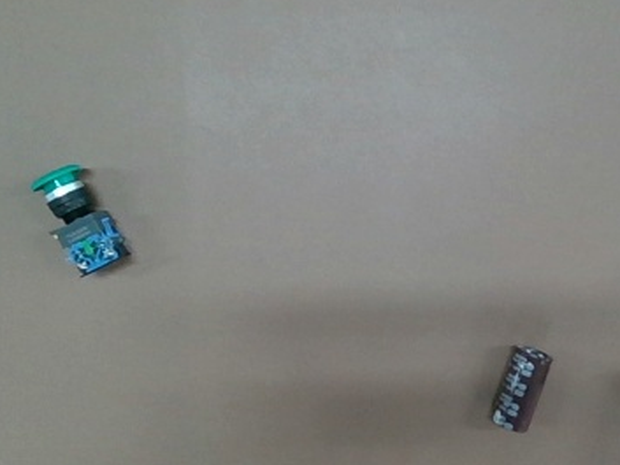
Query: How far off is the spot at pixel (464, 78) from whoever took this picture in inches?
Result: 19.9 in.
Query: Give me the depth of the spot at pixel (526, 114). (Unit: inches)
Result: 19.8 in.
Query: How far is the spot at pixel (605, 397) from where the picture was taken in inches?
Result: 20.2 in.
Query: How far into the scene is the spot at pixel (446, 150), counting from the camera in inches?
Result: 20.2 in.
